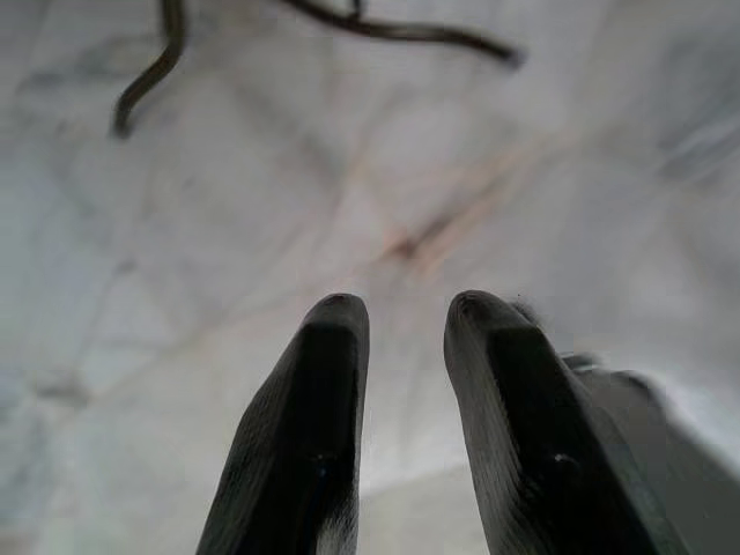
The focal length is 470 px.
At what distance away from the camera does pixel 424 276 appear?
676 millimetres

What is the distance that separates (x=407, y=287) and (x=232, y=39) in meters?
0.516

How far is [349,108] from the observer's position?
749 mm

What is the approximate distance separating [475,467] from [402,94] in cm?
72.8

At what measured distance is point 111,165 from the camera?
814 mm

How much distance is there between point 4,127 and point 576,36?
1018 mm

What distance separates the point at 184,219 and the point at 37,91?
0.382 m

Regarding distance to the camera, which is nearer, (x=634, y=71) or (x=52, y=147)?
(x=634, y=71)

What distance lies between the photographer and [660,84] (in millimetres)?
731

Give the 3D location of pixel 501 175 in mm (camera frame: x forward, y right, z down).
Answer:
(681, 186, -146)

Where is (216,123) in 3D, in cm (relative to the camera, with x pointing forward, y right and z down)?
(78.7, -26.3, -25.6)

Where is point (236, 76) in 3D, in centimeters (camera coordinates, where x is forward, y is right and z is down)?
(78.5, -23.0, -33.4)

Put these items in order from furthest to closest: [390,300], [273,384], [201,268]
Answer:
[201,268] > [390,300] > [273,384]

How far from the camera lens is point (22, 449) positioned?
0.830m

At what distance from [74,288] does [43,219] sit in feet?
0.466

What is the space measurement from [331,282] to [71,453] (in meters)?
0.558

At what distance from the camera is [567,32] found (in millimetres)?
746

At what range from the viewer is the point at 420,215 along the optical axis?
2.264 ft

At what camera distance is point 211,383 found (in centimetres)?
76.8

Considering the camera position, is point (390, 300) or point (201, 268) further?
point (201, 268)

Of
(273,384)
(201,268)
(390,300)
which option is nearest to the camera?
(273,384)

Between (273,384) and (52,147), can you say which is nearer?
(273,384)

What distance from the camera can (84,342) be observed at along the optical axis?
2.665 ft
